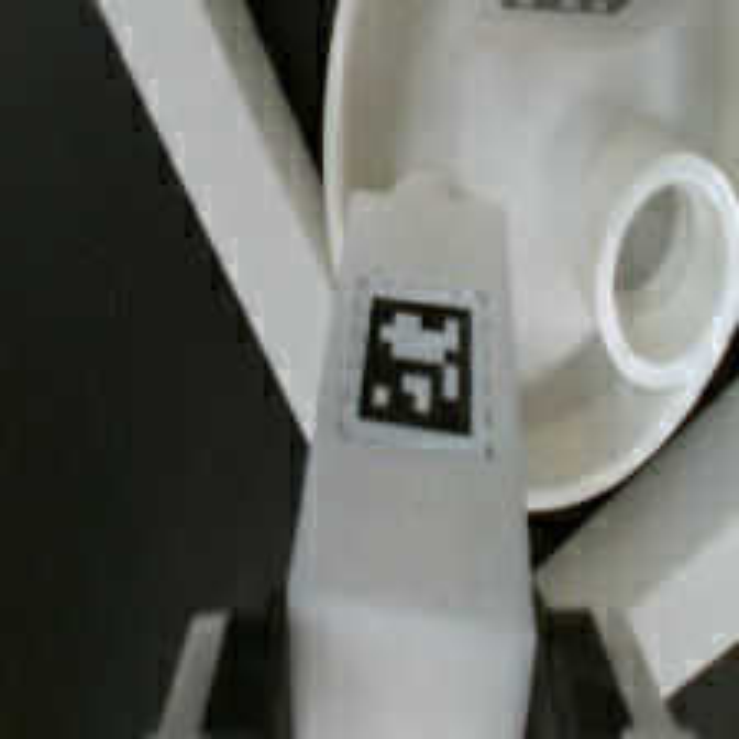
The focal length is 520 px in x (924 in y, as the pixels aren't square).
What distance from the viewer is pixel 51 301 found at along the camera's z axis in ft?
0.560

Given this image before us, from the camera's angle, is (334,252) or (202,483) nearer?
(334,252)

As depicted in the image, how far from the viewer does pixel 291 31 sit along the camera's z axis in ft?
0.479

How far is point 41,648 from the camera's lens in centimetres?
20.3

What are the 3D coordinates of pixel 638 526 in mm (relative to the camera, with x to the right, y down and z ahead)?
(74, 26, 147)

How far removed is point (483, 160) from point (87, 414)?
0.455 ft

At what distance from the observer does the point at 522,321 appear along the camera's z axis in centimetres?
15.3

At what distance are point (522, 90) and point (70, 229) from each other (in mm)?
139

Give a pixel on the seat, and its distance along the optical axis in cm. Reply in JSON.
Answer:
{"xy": [496, 166], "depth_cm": 14.4}

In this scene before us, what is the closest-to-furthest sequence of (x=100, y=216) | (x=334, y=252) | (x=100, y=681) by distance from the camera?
1. (x=334, y=252)
2. (x=100, y=216)
3. (x=100, y=681)

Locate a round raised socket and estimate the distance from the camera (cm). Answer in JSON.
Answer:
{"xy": [661, 282], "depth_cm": 14.5}

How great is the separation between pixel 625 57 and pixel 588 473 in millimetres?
63

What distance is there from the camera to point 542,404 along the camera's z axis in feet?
0.505

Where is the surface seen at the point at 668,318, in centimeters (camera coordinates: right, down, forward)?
(7.9, -0.7, 14.2)

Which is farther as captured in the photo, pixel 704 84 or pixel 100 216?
pixel 100 216

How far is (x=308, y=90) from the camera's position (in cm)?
14.9

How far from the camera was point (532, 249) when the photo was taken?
0.486 ft

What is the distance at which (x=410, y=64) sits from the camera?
14.0 cm

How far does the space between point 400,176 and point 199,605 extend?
11.6 cm
